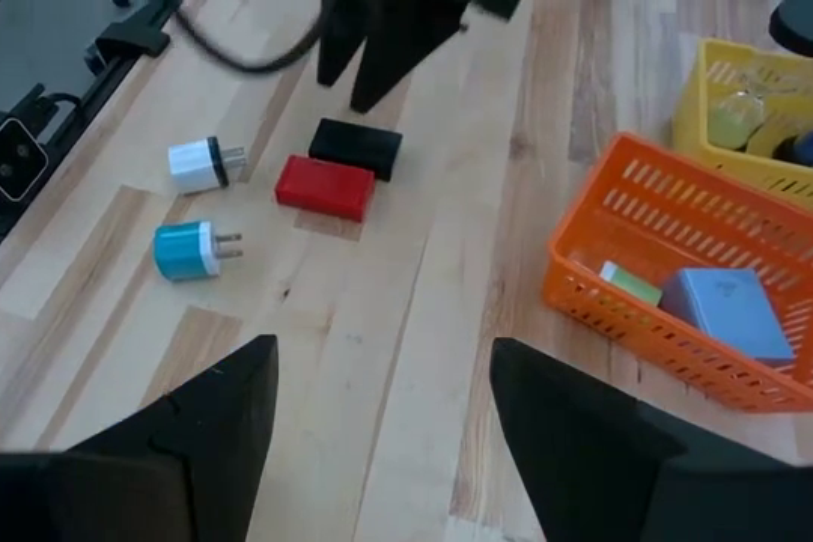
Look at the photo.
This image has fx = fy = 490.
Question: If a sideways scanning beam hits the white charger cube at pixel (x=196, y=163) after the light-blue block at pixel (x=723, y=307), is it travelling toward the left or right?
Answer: Left

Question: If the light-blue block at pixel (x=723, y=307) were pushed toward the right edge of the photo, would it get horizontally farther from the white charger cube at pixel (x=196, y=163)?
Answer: Yes

